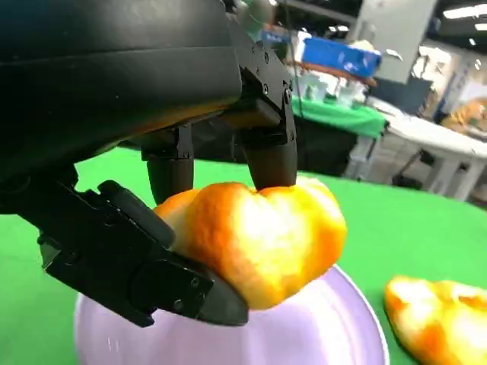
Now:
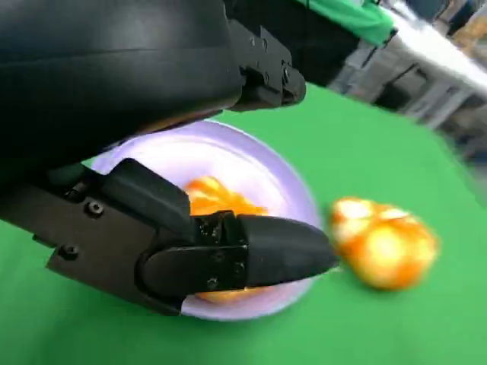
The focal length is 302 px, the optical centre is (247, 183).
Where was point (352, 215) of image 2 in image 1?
[412, 298]
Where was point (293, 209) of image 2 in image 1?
[336, 303]
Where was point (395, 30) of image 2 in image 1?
[387, 123]
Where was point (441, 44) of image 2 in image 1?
[435, 128]
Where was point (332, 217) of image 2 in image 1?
[388, 305]
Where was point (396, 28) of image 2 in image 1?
[387, 121]
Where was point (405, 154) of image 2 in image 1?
[445, 227]
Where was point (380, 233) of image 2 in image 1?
[458, 315]
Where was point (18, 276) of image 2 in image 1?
out of view
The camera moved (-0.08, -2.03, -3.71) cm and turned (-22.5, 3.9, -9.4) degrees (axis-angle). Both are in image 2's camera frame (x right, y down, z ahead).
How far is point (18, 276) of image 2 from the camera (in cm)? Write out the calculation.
In image 1: out of view, so can't triangulate
Depth ≈ 18.0 cm
